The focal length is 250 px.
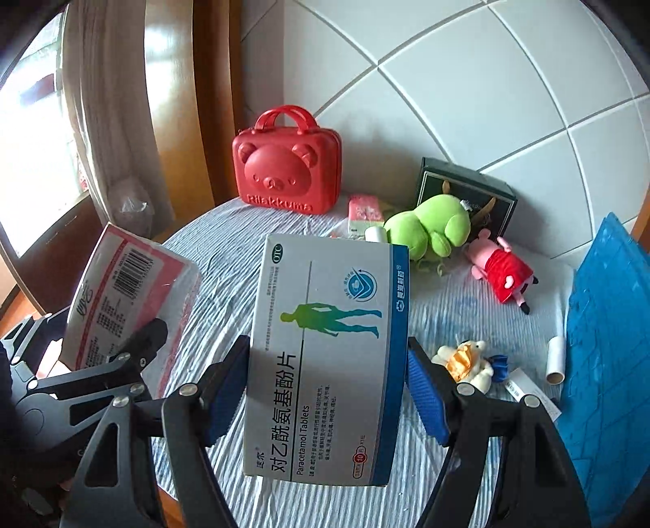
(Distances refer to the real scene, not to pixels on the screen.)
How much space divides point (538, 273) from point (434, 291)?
15.97 inches

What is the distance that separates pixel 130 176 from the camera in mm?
1019

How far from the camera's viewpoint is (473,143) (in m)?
0.55

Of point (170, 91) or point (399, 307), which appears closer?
point (399, 307)

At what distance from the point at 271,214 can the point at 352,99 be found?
42.3cm

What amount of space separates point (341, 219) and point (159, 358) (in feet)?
1.99

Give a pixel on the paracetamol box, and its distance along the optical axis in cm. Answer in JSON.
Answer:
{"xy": [325, 358], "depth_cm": 10.3}

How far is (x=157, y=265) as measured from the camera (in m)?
0.13

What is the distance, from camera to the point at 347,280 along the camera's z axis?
113 millimetres

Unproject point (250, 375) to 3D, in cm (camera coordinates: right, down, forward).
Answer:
(-3.3, 4.4, 10.0)

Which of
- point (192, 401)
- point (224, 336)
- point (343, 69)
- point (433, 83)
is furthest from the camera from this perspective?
point (343, 69)

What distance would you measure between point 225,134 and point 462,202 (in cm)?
74.2

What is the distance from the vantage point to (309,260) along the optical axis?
0.376 feet

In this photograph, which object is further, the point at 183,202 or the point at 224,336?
the point at 183,202

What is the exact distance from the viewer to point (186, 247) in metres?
0.59

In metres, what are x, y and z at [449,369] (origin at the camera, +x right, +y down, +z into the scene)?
(0.191, 0.145, 0.332)

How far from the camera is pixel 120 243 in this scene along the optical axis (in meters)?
0.12

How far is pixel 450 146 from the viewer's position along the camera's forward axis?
1.917 ft
